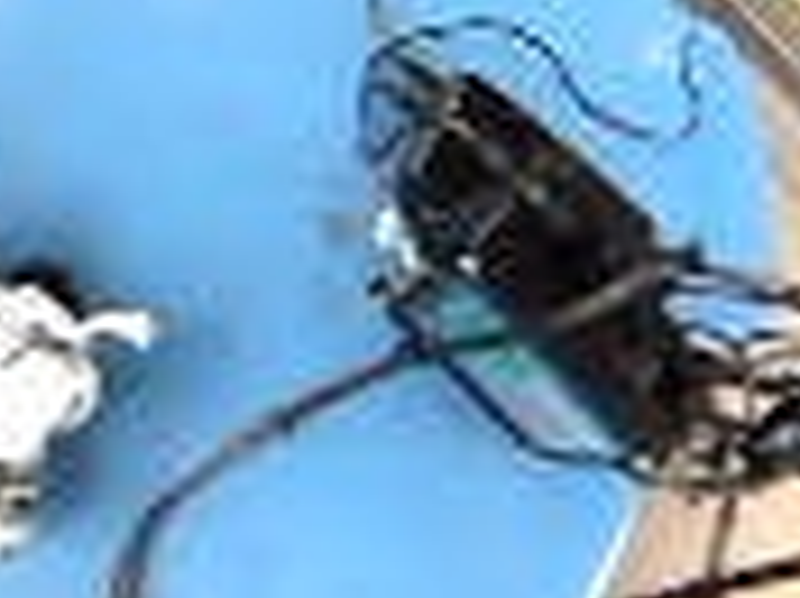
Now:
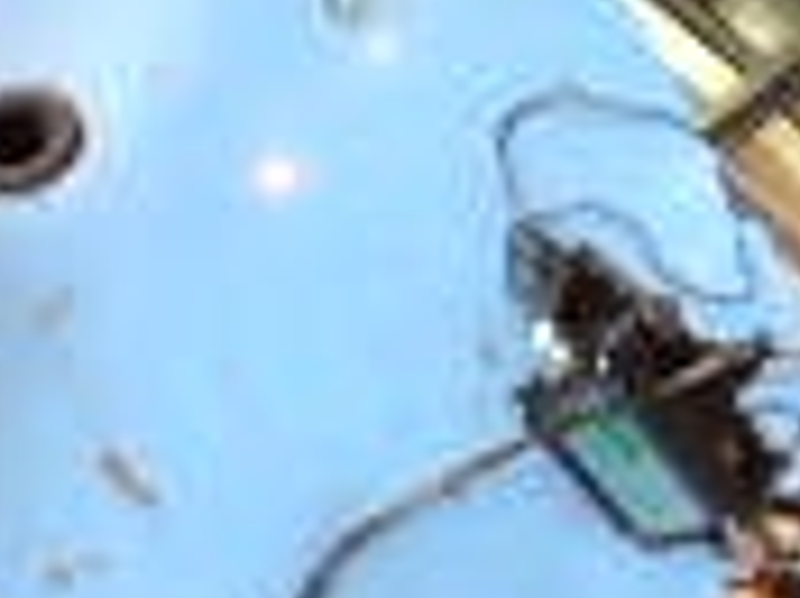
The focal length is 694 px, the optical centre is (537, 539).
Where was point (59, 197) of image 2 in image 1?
out of view
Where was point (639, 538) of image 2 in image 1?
[537, 450]
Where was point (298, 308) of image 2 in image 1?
[87, 199]
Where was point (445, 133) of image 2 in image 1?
out of view
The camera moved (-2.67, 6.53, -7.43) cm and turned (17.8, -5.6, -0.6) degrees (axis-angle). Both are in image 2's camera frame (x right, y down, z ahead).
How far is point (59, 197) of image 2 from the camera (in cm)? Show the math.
Same point in image 1: out of view, so can't triangulate
Estimated depth ≈ 29.7 cm
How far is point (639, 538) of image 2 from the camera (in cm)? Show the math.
Same point in image 1: (537, 450)
Lens distortion: small
Corrected for the turn = (537, 450) rotated by (-17.8, 5.6, 0.6) degrees = (606, 668)
Parallax in y = 668 − 538 = 130 px
Pixels from centre = 668 − 539 = 129 px
Depth = (focal length × move down − pixels from centre × move ahead) / parallax = (694 × 6.53 − 129 × (-7.43)) / 130 = (4531.82 − (-958.47)) / 130 = 5490.29 / 130 = 42.2 cm
